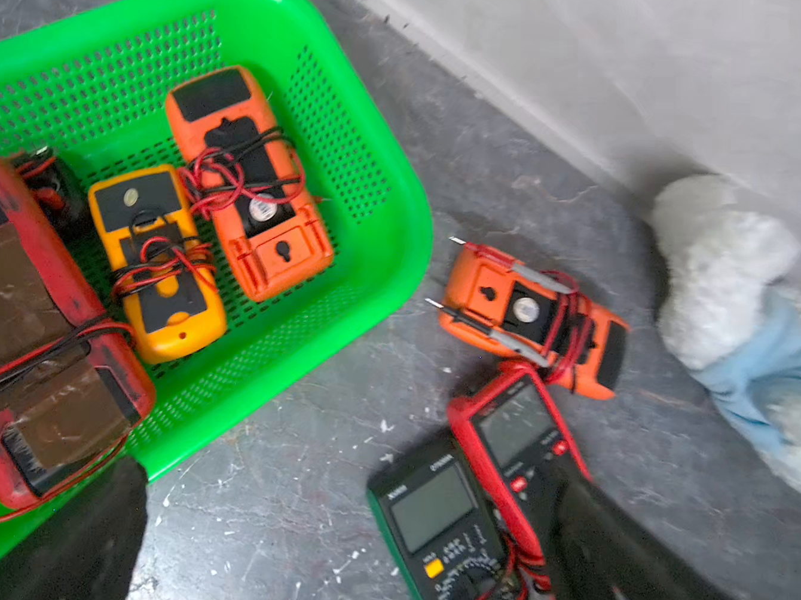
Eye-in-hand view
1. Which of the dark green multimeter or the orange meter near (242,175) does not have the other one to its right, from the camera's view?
The dark green multimeter.
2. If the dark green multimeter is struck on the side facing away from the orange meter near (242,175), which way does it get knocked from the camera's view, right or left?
Left.
